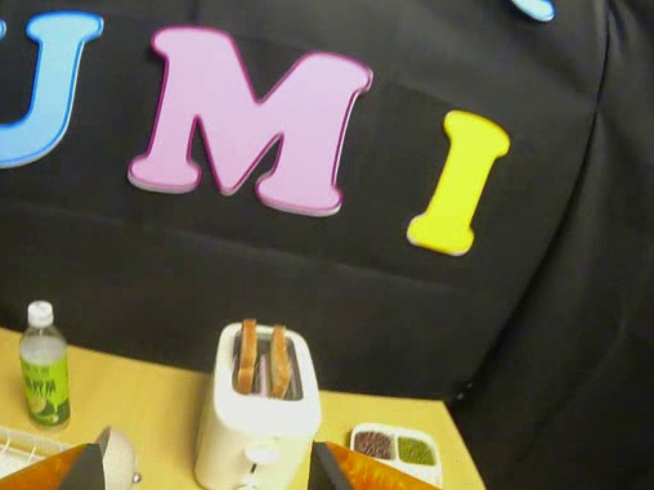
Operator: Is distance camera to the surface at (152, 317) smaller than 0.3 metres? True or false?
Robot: False
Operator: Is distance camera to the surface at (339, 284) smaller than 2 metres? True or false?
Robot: True
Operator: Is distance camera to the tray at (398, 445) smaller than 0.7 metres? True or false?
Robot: True
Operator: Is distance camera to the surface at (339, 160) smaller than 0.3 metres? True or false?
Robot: False
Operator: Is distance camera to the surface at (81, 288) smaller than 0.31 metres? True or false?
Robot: False
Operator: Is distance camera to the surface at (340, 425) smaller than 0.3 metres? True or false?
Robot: False
